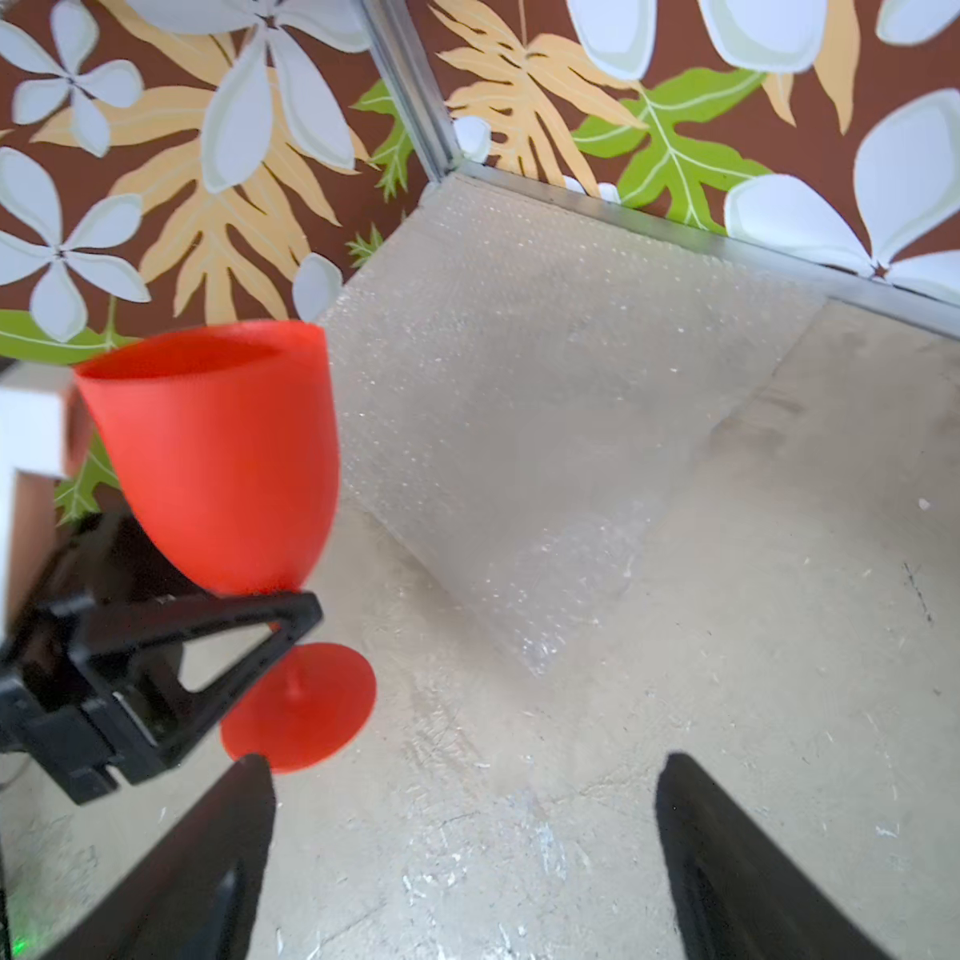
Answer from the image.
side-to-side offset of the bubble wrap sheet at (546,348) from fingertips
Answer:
6.7 centimetres right.
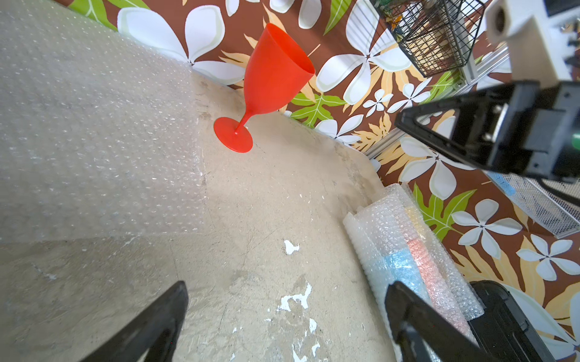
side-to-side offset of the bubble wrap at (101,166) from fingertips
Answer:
18.9 centimetres left.
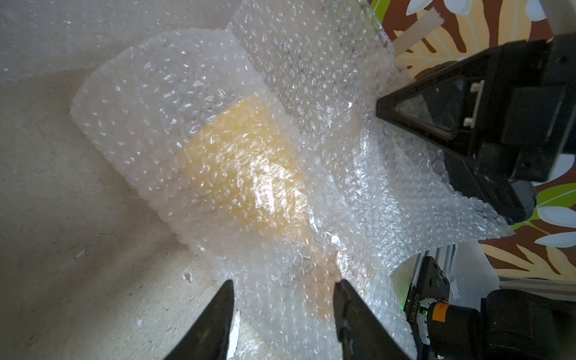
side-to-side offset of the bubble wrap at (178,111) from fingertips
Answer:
5.8 centimetres left.
